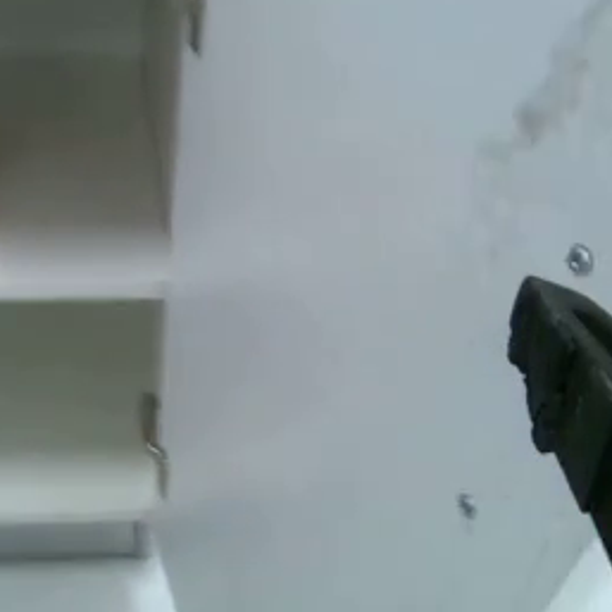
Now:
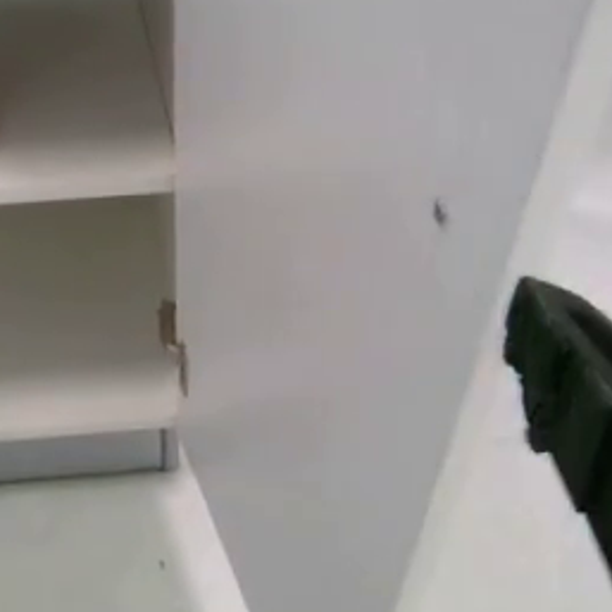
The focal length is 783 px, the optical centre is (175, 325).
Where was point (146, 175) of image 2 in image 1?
[138, 279]
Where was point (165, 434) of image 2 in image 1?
[138, 526]
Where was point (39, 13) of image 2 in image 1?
[38, 67]
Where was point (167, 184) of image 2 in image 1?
[159, 290]
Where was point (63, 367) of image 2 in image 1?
[37, 447]
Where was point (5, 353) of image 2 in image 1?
out of view
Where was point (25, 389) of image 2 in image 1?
out of view
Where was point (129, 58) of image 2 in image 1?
[129, 133]
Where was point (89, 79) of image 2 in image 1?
[85, 156]
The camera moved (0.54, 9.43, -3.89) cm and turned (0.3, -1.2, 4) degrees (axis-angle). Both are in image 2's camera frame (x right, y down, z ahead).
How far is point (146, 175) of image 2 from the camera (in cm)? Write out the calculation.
Match in image 1: (138, 279)
Lens distortion: small
Corrected for the turn = (138, 279) rotated by (-0.3, 1.2, -4) degrees = (151, 285)
Disparity in y = 285 − 175 = 110 px
Pixels from centre = 285 − 325 = -40 px
Depth = (focal length × move down − pixels from centre × move ahead) ÷ disparity = (783 × 9.43 − (-40) × (-3.89)) ÷ 110 = (7383.69 − 155.6) ÷ 110 = 7228.09 ÷ 110 = 65.7 cm
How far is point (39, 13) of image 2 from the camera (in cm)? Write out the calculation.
Match in image 1: (38, 67)
Lens distortion: small
Corrected for the turn = (38, 67) rotated by (-0.3, 1.2, -4) degrees = (38, 82)
Disparity in y = 82 − 13 = 69 px
Pixels from centre = 82 − 325 = -243 px
Depth = (focal length × move down − pixels from centre × move ahead) ÷ disparity = (783 × 9.43 − (-243) × (-3.89)) ÷ 69 = (7383.69 − 945.27) ÷ 69 = 6438.42 ÷ 69 = 93.3 cm
